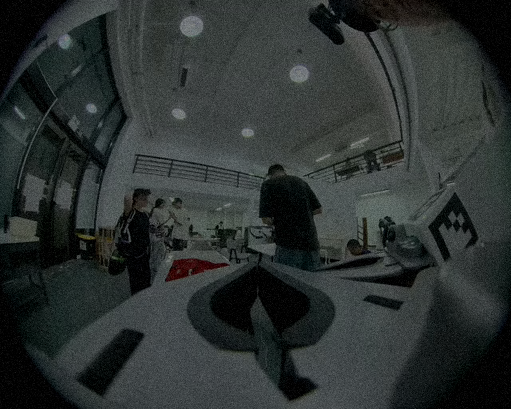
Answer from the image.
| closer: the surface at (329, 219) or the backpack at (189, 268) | the backpack at (189, 268) |
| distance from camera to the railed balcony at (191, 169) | 4.7 m |
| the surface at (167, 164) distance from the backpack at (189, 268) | 5.1 m |
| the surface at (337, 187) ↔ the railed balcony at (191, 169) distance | 5.5 m |
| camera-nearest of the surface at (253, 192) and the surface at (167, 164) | the surface at (167, 164) |
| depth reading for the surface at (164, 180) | 4.0 m |
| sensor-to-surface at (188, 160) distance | 4.7 m |
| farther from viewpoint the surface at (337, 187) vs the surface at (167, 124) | the surface at (167, 124) |
